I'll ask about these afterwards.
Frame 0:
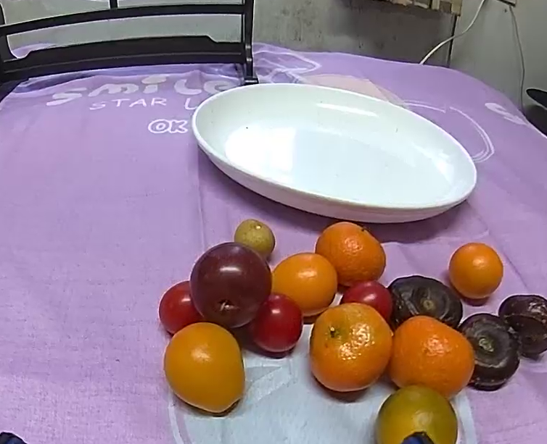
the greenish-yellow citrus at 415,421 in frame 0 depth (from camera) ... 0.168 m
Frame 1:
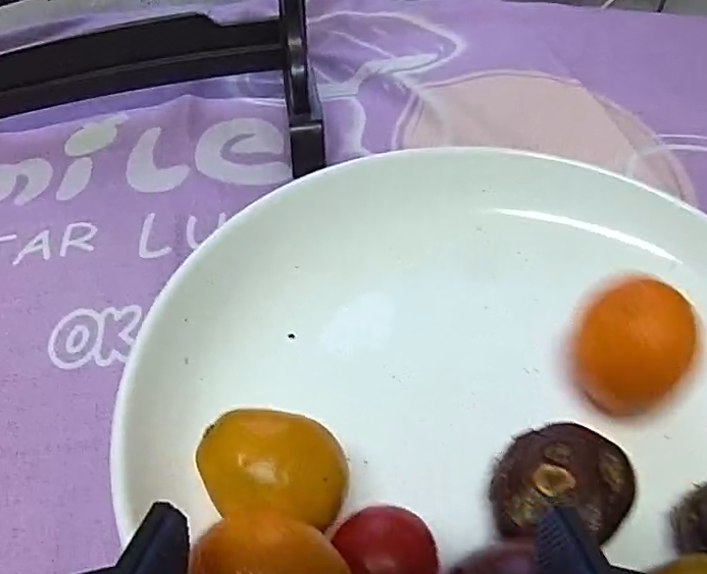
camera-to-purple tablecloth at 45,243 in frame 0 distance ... 0.280 m
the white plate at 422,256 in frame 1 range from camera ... 0.253 m
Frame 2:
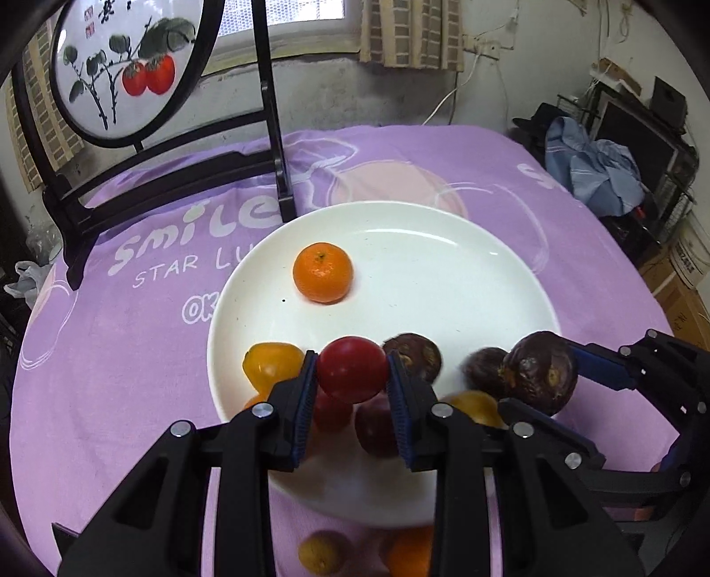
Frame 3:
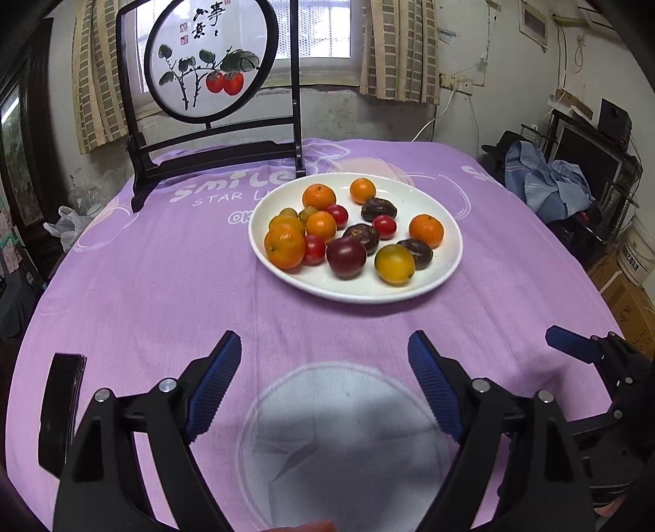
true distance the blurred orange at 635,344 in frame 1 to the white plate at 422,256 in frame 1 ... 0.097 m
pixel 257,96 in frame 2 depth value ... 0.685 m
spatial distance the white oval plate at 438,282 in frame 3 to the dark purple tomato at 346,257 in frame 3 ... 0.090 m
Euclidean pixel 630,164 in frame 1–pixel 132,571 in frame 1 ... 0.297 m
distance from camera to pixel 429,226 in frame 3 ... 0.276 m
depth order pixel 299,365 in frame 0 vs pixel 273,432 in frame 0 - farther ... pixel 299,365 in frame 0
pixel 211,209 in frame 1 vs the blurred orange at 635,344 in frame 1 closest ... the blurred orange at 635,344 in frame 1
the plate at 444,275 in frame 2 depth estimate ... 0.230 m
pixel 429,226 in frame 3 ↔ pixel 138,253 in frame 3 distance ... 0.395 m
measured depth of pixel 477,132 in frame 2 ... 0.413 m
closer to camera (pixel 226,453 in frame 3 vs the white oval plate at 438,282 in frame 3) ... pixel 226,453 in frame 3
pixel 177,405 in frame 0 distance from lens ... 0.194 m
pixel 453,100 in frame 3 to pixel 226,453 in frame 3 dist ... 1.401 m
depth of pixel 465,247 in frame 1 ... 0.256 m
